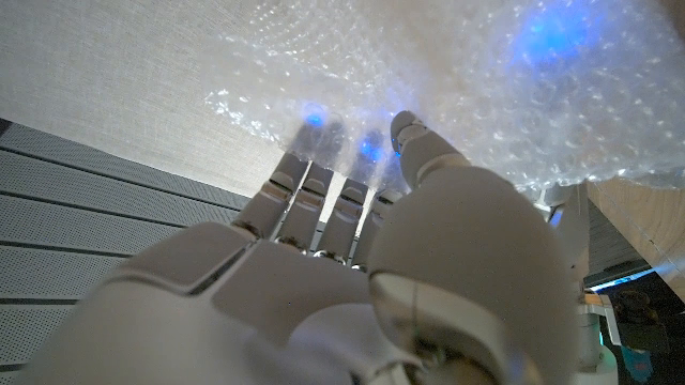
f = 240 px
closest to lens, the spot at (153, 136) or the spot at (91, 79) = the spot at (91, 79)
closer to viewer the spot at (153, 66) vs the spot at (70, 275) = the spot at (153, 66)
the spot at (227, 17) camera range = 0.476 meters
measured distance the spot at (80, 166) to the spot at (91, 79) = 0.348 meters
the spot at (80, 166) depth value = 0.718 meters
